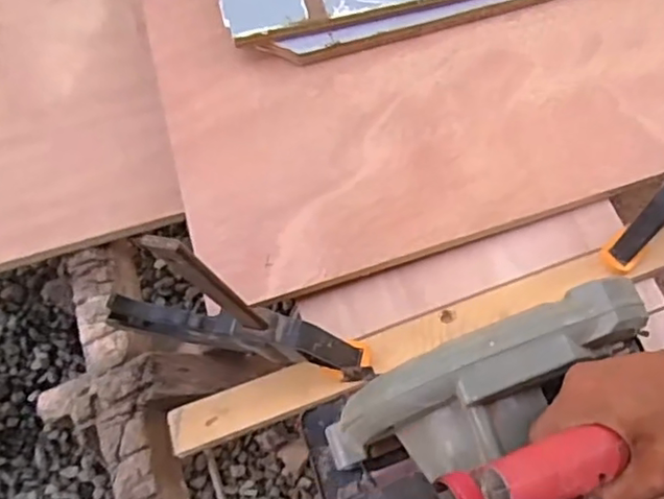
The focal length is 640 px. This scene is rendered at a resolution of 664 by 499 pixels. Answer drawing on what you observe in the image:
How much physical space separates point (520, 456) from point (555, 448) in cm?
2.7

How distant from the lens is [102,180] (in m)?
0.682

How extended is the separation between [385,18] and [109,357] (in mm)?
408

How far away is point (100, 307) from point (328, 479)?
0.898 ft

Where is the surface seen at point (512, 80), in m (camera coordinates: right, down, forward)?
(0.185, -0.172, 0.616)

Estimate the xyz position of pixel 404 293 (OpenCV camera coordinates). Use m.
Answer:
(0.070, 0.039, 0.572)

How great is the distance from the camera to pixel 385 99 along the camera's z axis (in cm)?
62.2

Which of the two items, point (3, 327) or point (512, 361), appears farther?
point (3, 327)

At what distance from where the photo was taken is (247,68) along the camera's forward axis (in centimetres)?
65.3

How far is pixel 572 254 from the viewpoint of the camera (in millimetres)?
567

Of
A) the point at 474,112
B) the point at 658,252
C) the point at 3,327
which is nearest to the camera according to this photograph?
the point at 658,252

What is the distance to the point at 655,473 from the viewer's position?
1.091 feet

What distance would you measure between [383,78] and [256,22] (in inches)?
5.07

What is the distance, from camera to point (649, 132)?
582 millimetres

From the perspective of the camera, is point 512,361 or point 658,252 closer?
point 512,361

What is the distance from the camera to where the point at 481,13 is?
0.633 m

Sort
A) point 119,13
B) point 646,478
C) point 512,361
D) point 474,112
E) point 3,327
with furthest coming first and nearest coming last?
1. point 3,327
2. point 119,13
3. point 474,112
4. point 512,361
5. point 646,478

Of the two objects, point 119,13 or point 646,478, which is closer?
point 646,478

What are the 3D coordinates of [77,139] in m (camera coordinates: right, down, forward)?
(-0.242, -0.113, 0.702)

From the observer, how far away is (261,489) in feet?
3.780

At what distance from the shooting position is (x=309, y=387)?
21.82 inches

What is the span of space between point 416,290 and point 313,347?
12.5 cm

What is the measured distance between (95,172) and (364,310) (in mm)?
308
